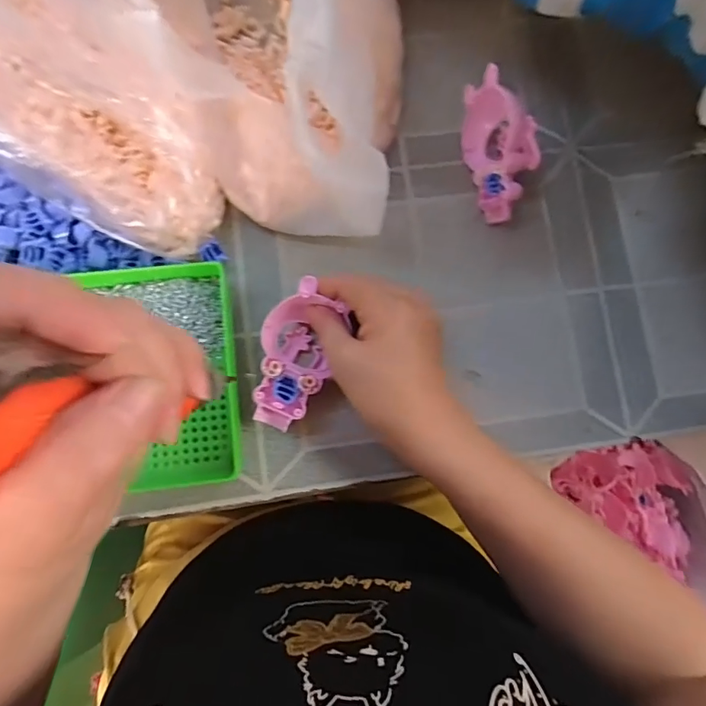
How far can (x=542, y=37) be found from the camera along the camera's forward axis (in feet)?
1.284

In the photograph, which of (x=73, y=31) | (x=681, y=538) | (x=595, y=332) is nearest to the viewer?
(x=73, y=31)

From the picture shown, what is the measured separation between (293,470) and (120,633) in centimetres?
20.6

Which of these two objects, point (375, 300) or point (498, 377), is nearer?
point (375, 300)

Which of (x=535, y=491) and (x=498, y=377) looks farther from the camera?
(x=498, y=377)

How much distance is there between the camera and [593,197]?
0.371 meters

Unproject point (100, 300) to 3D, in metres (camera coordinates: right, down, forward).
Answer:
(-0.076, -0.016, 0.138)

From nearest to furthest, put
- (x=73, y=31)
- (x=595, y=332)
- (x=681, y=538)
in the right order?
1. (x=73, y=31)
2. (x=595, y=332)
3. (x=681, y=538)

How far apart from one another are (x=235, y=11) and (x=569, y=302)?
13.99 inches

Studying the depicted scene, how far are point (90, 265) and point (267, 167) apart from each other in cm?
14.4

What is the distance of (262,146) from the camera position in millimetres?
333

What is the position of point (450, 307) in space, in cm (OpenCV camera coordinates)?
(7.6, -3.5, 35.8)

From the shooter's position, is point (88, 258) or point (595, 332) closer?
point (88, 258)

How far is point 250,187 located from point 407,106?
0.148 m

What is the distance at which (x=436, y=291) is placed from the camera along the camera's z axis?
36.2 cm

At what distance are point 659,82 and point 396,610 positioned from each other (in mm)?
439

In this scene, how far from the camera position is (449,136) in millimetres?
375

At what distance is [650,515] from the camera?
0.664 metres

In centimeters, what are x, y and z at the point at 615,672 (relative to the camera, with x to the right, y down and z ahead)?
(14.3, 17.4, 25.0)

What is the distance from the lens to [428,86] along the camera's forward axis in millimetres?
379

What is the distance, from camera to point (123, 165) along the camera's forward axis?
335 mm

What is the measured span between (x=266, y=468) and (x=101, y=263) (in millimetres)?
188

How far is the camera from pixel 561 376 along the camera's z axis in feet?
1.149
